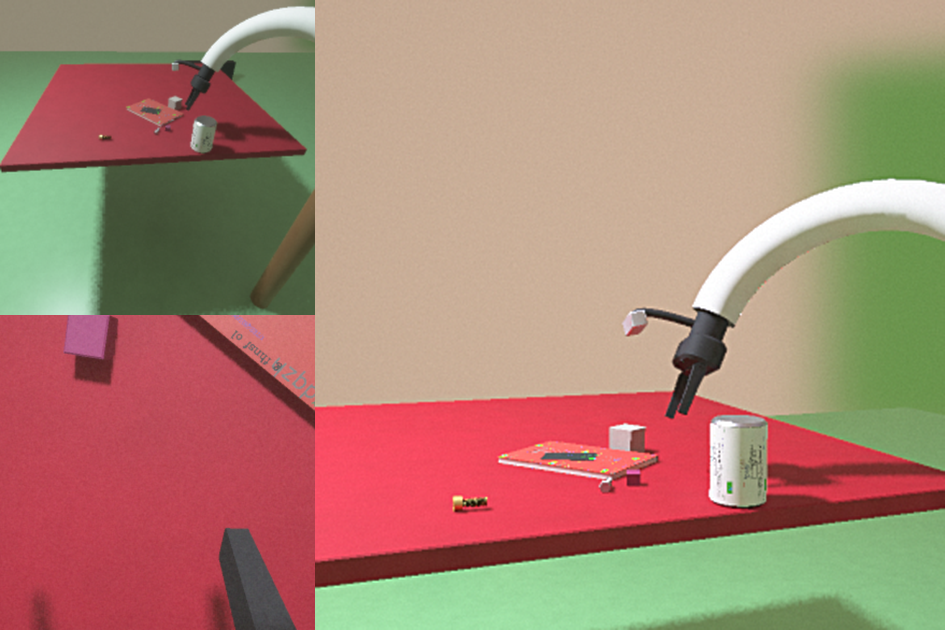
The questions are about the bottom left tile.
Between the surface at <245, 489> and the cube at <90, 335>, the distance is 4.0 inches.
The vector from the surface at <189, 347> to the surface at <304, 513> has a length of 3.7 inches.
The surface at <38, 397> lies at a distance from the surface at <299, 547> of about 5.8 inches.
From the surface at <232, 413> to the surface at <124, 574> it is 3.9 inches.
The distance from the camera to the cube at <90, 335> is 7.6 inches.
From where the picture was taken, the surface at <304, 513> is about 8.5 inches away.
